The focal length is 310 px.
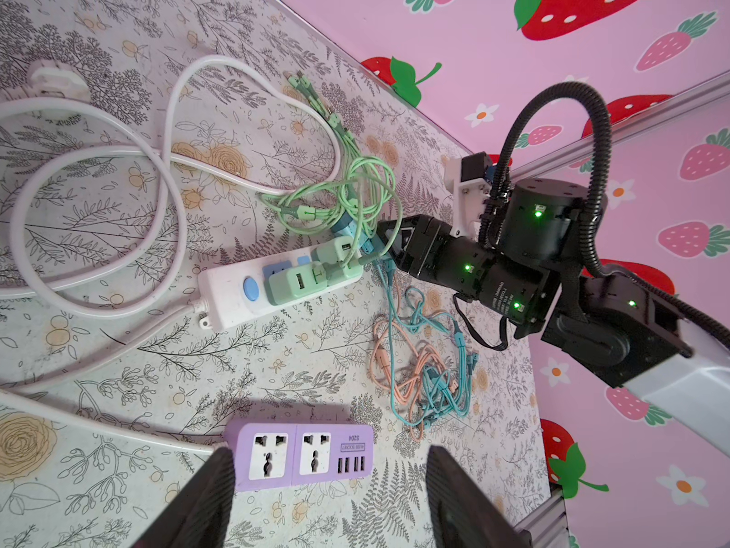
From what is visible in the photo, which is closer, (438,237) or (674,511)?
(438,237)

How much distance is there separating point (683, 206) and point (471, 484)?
0.838m

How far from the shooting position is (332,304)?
0.365m

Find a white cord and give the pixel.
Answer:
(97,156)

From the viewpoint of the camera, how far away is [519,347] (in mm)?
695

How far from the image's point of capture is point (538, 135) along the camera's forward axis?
29.08 inches

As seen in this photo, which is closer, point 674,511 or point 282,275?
point 282,275

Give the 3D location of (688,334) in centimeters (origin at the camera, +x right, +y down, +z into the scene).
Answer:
(23.7, 4.2, 25.1)

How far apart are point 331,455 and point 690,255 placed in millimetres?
753

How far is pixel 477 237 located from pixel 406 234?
0.237ft

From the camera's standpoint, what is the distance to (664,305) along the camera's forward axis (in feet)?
0.853

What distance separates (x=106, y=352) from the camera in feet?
0.685

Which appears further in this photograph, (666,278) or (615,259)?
(615,259)

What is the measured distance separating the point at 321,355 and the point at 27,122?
0.308 m

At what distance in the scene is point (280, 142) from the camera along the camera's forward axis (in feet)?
1.175

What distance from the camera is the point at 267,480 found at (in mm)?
243

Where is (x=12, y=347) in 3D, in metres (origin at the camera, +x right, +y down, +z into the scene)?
(-0.231, 0.045, 0.176)

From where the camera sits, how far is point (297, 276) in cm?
25.6

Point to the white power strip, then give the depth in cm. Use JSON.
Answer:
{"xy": [226, 304], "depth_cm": 24.9}
